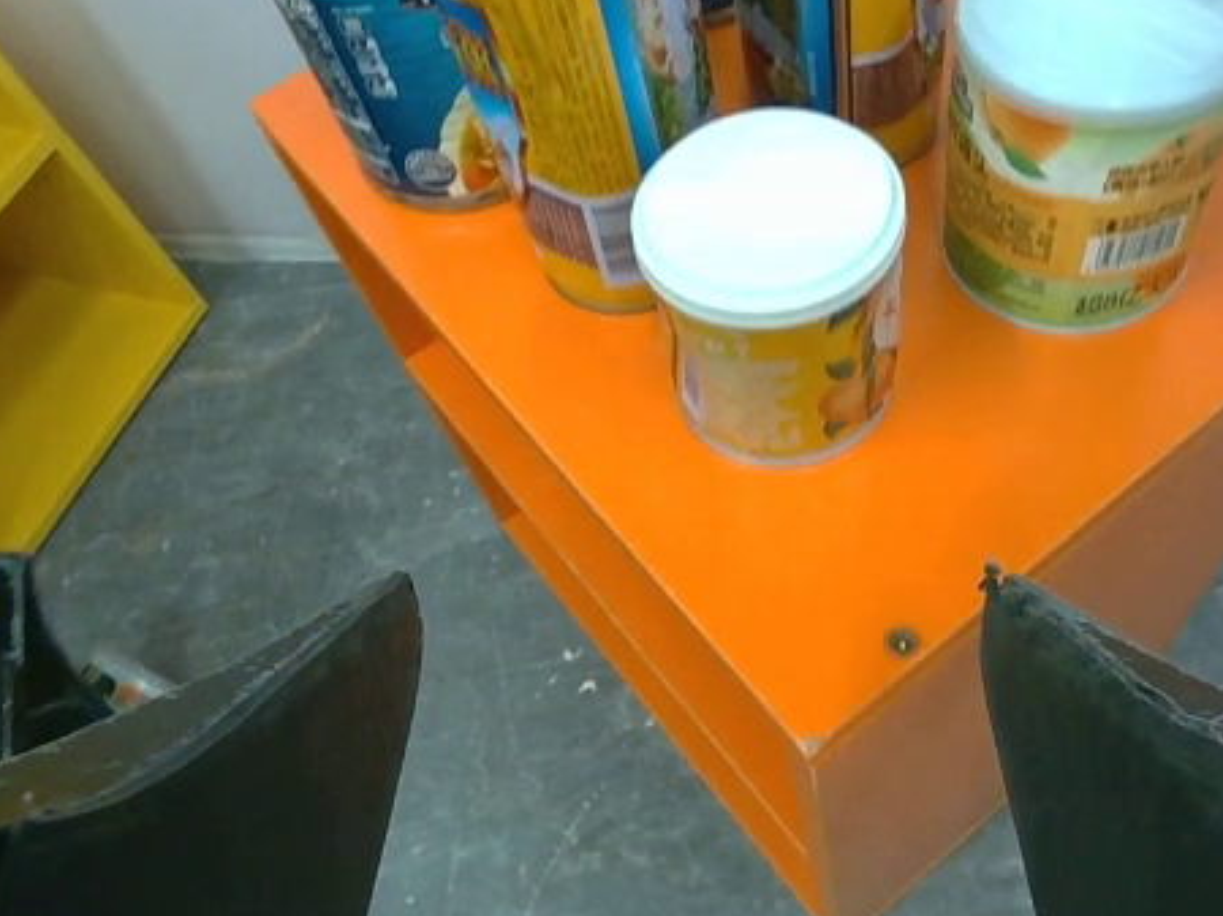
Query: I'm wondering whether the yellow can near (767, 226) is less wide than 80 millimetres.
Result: yes
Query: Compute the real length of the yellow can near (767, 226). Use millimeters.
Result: At full length, the yellow can near (767, 226) measures close to 93 millimetres.
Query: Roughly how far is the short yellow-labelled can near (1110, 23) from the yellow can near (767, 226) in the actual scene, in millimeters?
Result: A straight line from the short yellow-labelled can near (1110, 23) to the yellow can near (767, 226) would be 95 millimetres long.
